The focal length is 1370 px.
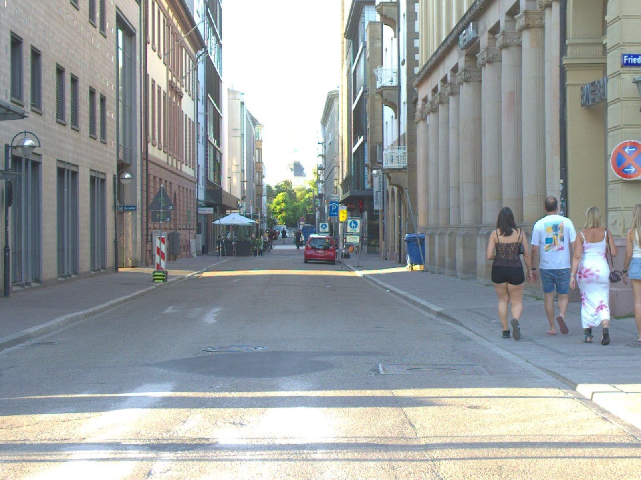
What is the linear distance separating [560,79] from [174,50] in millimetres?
43489

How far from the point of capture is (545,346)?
16820mm

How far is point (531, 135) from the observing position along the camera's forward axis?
1232 inches

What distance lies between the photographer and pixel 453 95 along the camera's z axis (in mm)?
45301

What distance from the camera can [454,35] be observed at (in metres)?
45.9

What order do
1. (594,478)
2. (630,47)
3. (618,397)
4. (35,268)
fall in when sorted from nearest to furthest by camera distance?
1. (594,478)
2. (618,397)
3. (630,47)
4. (35,268)

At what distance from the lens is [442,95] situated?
4890 cm

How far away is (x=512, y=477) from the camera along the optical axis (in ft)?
26.4

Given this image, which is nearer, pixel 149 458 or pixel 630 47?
pixel 149 458

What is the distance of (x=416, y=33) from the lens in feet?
202

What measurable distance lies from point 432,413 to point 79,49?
30.1 meters

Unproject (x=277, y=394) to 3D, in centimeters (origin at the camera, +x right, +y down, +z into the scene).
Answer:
(-37, 134, 1200)

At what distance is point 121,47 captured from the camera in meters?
48.1

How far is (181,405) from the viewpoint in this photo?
11215mm

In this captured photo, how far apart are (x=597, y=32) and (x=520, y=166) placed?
7.10 metres

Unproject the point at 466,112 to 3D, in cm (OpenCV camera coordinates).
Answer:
(451, -393, 4241)

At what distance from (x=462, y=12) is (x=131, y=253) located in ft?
64.2

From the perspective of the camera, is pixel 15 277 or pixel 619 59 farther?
pixel 15 277

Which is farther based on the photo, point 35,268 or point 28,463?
point 35,268

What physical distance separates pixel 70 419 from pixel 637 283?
8.66 metres

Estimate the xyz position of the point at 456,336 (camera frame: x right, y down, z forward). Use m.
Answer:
(1.82, 1.29, 18.46)

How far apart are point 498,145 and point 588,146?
9.90 metres

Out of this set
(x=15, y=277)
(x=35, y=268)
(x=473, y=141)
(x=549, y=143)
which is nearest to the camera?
(x=549, y=143)
